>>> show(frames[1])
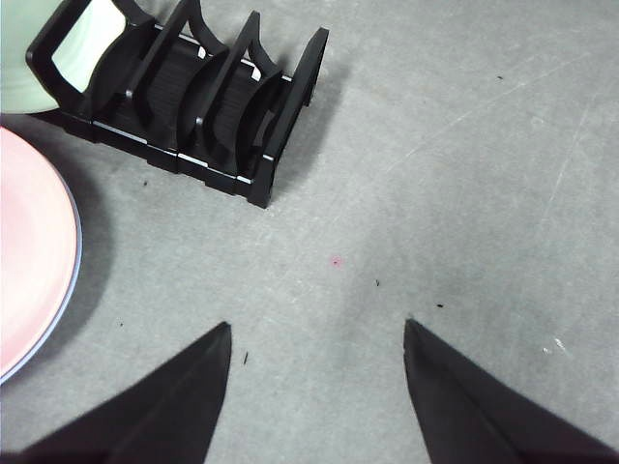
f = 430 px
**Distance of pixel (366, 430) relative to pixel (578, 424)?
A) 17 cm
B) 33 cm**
A

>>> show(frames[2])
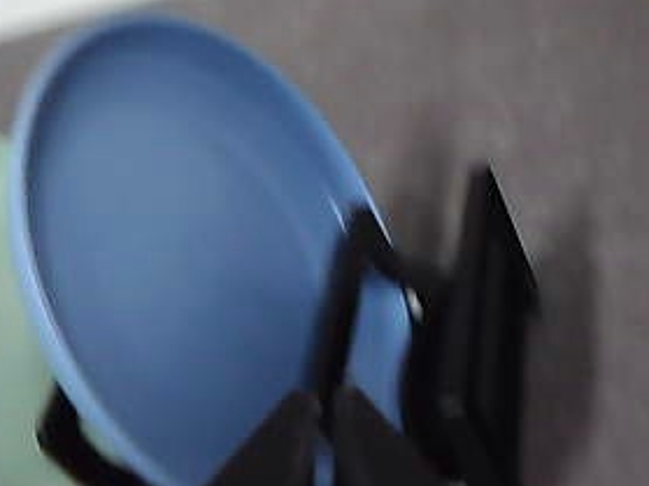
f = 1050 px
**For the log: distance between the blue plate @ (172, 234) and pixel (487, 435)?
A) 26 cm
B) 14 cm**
B

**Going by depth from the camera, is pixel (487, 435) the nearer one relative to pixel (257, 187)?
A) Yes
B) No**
A

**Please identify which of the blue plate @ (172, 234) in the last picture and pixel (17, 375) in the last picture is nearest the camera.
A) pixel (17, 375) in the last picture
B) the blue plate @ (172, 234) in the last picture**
B

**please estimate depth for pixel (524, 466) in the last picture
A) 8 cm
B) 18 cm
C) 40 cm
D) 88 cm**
C

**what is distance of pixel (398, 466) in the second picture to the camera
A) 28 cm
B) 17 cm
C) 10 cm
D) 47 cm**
C

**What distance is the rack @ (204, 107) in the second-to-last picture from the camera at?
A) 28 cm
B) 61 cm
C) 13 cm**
A

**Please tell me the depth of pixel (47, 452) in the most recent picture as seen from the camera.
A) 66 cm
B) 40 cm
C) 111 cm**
B

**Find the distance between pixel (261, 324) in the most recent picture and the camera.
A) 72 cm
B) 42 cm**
B

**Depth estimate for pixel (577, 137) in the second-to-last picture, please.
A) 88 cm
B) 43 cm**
B

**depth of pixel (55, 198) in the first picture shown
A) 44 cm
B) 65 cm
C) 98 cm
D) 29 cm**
D

